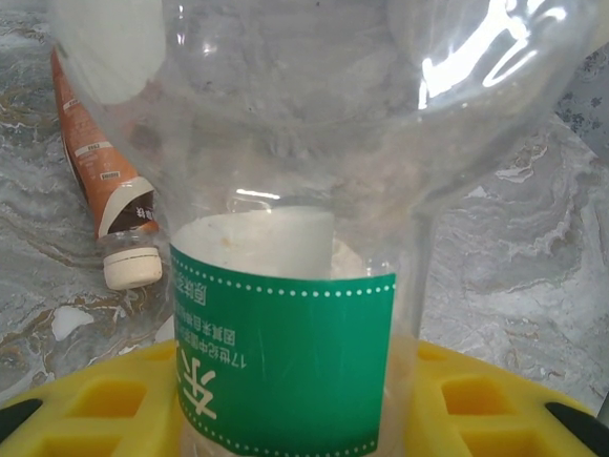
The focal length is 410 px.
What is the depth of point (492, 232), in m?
0.387
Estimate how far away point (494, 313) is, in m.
0.343
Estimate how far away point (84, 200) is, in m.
0.273
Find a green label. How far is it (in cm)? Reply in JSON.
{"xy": [282, 361], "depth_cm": 4.1}
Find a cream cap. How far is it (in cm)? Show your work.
Location: (130, 268)
Endpoints: (104, 274), (160, 263)
Size in the image = √((160 − 104)² + (274 − 263)²) = 57 px
True size ≈ 3.2 cm
Distance from the camera = focal length × true size ÷ size in the image = 410 × 3.2 ÷ 57 = 23.0 cm
